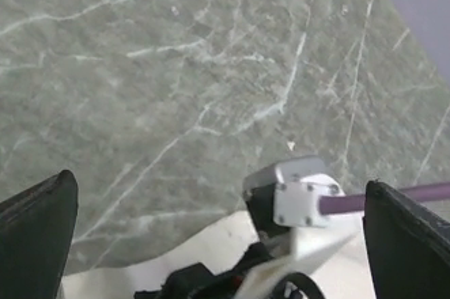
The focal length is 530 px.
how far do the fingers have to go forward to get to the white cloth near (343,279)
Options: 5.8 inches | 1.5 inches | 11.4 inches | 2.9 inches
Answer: 5.8 inches
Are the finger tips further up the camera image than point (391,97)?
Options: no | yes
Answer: no
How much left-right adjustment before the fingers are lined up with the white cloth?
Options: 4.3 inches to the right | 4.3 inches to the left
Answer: 4.3 inches to the right
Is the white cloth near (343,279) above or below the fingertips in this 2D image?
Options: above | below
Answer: below
